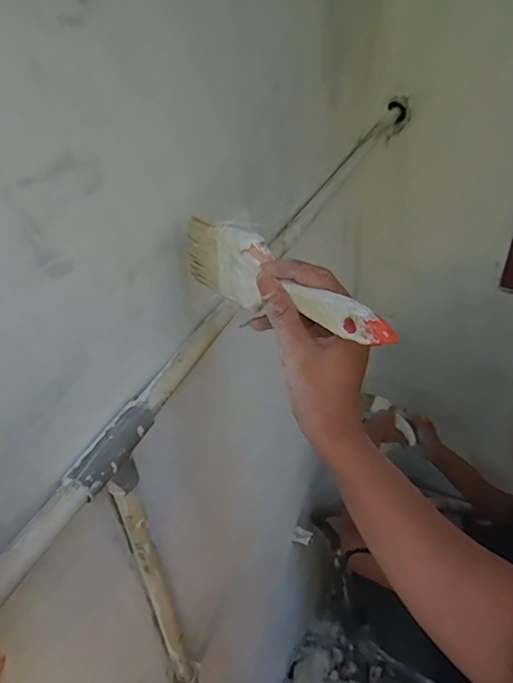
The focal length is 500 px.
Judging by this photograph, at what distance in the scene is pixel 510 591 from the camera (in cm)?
36.9

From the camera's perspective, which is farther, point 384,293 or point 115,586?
point 384,293

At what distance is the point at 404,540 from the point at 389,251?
941 mm

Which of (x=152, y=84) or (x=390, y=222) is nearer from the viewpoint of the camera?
(x=152, y=84)

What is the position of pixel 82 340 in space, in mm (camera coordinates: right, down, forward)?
(-129, -1, 367)

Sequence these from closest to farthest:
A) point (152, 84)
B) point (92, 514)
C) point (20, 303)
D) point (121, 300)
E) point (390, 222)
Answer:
1. point (20, 303)
2. point (121, 300)
3. point (92, 514)
4. point (152, 84)
5. point (390, 222)

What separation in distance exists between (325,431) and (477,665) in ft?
0.686

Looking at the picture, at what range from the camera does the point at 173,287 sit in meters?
0.464

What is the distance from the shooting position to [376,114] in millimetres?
1019

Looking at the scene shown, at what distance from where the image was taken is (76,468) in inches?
14.77

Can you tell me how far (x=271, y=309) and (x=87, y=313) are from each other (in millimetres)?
137

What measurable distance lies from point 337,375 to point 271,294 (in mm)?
73

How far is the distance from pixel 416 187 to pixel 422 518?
3.130 ft

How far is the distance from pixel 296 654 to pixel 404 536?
1303mm

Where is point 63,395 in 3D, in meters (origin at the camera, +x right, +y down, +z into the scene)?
(-0.141, 0.039, 0.361)

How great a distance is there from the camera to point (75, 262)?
1.130 ft

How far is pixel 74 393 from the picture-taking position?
368 millimetres

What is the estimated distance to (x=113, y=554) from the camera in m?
0.474

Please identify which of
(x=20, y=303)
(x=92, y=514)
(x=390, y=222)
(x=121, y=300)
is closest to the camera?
(x=20, y=303)

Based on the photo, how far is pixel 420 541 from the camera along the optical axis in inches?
14.14

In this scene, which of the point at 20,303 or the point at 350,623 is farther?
the point at 350,623

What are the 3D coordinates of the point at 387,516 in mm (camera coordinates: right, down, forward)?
(95, 127, 359)

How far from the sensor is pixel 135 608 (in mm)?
547
